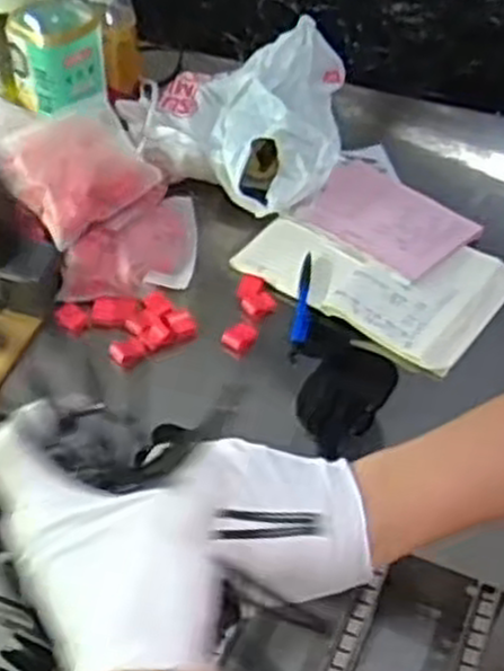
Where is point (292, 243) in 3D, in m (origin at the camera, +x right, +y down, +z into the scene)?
(0.042, -0.096, 0.923)

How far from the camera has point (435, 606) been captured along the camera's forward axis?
654 millimetres

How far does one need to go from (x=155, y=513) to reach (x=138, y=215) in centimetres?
61.4

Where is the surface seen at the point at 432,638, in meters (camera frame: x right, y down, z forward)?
(0.131, 0.220, 0.646)

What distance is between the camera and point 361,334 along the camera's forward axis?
846 mm

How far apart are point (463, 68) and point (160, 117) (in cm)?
76.4

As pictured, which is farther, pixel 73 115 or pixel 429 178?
pixel 429 178

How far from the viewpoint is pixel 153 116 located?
0.956m

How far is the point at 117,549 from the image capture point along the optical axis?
0.332 metres

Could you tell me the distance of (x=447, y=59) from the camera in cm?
153.7

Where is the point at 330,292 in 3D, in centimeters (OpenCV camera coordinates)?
(7.7, -4.2, 86.9)

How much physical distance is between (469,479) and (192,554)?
0.198 metres

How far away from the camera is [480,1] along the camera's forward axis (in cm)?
168.5

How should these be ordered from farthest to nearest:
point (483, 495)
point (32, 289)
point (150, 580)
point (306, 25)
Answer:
1. point (306, 25)
2. point (32, 289)
3. point (483, 495)
4. point (150, 580)

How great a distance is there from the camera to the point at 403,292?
0.875m

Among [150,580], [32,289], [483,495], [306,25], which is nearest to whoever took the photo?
[150,580]

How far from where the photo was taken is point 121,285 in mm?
868

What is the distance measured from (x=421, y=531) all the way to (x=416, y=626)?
210 mm

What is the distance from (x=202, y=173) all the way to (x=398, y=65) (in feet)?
2.005

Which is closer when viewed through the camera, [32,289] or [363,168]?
[32,289]

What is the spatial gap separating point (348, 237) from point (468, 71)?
0.722 metres

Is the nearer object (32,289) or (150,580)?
(150,580)

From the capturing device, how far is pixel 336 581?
1.526 feet
